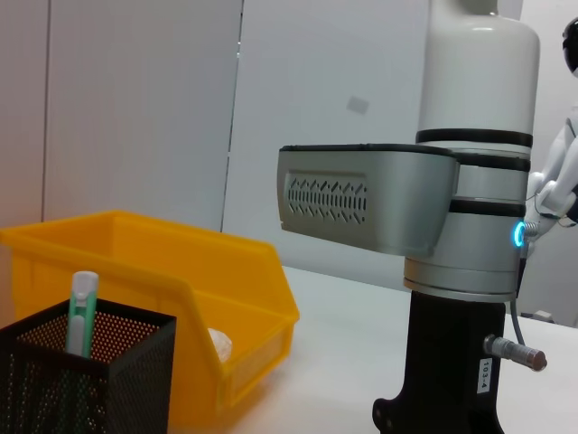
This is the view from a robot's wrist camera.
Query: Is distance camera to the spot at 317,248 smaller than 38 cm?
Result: No.
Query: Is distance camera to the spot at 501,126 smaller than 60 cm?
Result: Yes.
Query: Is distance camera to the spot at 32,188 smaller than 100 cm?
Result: Yes.
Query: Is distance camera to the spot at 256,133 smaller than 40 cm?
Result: No.
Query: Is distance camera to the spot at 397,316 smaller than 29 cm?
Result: No.
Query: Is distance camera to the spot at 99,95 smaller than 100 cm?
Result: Yes.
